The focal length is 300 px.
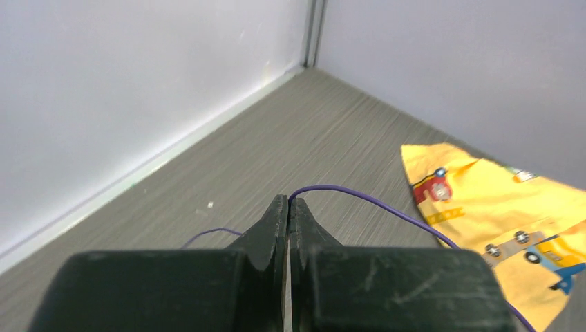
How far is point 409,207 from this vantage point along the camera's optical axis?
445mm

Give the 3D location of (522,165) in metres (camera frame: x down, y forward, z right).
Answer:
(-0.004, 0.536, 0.417)

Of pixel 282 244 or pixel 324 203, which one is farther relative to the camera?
pixel 324 203

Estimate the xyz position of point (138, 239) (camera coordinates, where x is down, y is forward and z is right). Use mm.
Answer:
(91, 377, -196)

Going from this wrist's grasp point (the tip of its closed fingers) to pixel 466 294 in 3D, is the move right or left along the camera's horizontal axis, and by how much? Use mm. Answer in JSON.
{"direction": "right", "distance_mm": 21}

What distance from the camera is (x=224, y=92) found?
0.54 meters

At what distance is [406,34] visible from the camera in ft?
1.77

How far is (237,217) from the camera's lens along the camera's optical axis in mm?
410

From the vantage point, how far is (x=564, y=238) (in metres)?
0.41

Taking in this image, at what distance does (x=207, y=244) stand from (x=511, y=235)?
1.354 feet

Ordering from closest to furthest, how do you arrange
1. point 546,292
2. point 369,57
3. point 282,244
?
point 282,244 → point 546,292 → point 369,57

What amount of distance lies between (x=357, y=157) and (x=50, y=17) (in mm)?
425

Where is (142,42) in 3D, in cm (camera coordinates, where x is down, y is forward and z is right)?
(-15.6, 36.9, -18.8)

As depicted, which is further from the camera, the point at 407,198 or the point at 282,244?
the point at 407,198

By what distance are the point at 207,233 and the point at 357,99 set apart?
39.2 centimetres

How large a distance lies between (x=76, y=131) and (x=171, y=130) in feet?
0.46

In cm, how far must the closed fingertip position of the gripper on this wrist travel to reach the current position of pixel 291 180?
30.9

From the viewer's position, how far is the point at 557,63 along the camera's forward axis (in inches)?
17.07

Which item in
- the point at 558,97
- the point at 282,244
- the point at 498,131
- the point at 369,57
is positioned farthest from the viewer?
the point at 369,57

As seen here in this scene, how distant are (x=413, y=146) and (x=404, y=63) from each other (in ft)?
0.56

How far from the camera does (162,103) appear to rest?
17.33 inches

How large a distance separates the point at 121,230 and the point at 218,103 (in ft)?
0.88

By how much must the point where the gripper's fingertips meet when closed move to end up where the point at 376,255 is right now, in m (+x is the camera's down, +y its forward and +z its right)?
(-0.008, -0.115, 0.012)

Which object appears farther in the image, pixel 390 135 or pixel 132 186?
pixel 390 135

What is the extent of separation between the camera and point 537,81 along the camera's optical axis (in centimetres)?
46.0

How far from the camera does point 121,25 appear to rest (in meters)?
0.34

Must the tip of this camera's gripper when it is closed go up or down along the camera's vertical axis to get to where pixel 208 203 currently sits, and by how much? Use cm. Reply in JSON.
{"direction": "down", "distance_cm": 3.2}
